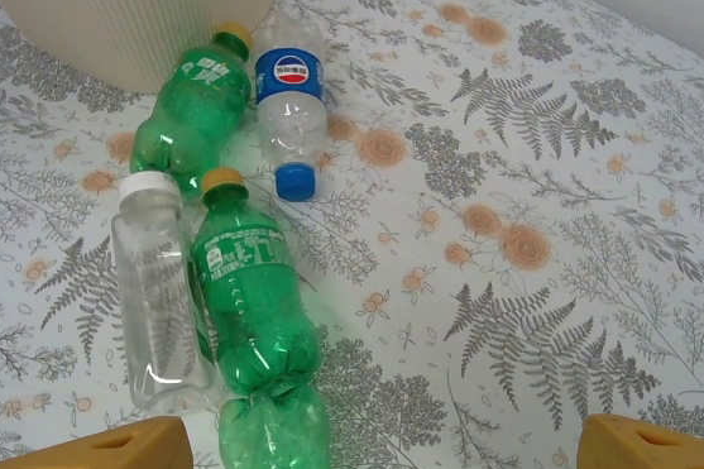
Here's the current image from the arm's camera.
Rejecting the object shown higher in the frame, which of the green yellow-capped bottle located at (191, 104) or the green orange-capped bottle located at (254, 293) would be chosen?
1) the green yellow-capped bottle
2) the green orange-capped bottle
Answer:
2
Seen from the wrist camera, if a straight sideways move brings the gripper against the green orange-capped bottle located at (254, 293), which side of the green orange-capped bottle located at (254, 293), right or left, stays untouched?
1) right
2) left
Answer:
2
If the arm jogs its gripper a bit to the right in the camera image, does that move it toward or away from the green orange-capped bottle located at (254, 293)?
1) toward
2) away from
Answer:
2
